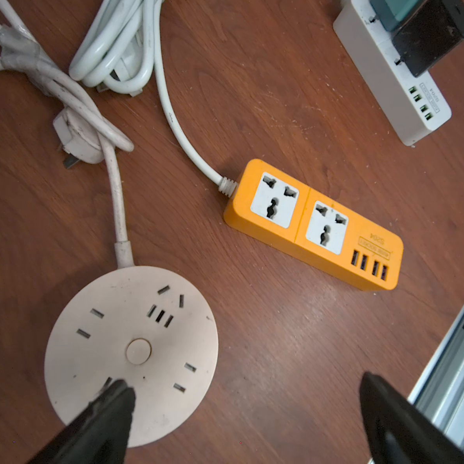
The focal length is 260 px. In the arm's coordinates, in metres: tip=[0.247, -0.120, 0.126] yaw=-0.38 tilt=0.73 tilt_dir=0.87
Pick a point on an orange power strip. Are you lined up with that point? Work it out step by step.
Orange power strip: at (313, 224)
Where the gripper would land if lowered vertically: (216, 342)
Offset right in the picture ≈ 0.075 m
Offset up in the picture ≈ 0.081 m
Picture right, in the arm's axes = (cos(yaw), sin(yaw)) = (cos(-0.38), sin(-0.38)) = (0.929, -0.371)
Picture up, in the arm's axes = (-sin(yaw), cos(yaw)) = (0.371, 0.929)
Move = offset right × picture right + offset up × picture up = 0.075 × (0.929, -0.371) + 0.081 × (0.371, 0.929) = (0.100, 0.047) m
New position = tip + move = (0.247, -0.120) + (0.100, 0.047) = (0.347, -0.073) m
Length of the move = √(0.100² + 0.047²) = 0.110 m
Lined up (within 0.02 m)? 0.110 ≥ 0.02, so no
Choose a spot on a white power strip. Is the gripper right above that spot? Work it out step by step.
White power strip: at (391, 71)
Where the gripper would land if lowered vertically: (216, 342)
Offset right in the picture ≈ 0.175 m
Offset up in the picture ≈ 0.240 m
Picture right, in the arm's axes = (cos(yaw), sin(yaw)) = (cos(-0.38), sin(-0.38)) = (0.929, -0.371)
Picture up, in the arm's axes = (-sin(yaw), cos(yaw)) = (0.371, 0.929)
Move = offset right × picture right + offset up × picture up = 0.175 × (0.929, -0.371) + 0.240 × (0.371, 0.929) = (0.252, 0.158) m
New position = tip + move = (0.247, -0.120) + (0.252, 0.158) = (0.499, 0.038) m
Length of the move = √(0.252² + 0.158²) = 0.297 m
Lined up (within 0.02 m)? 0.297 ≥ 0.02, so no
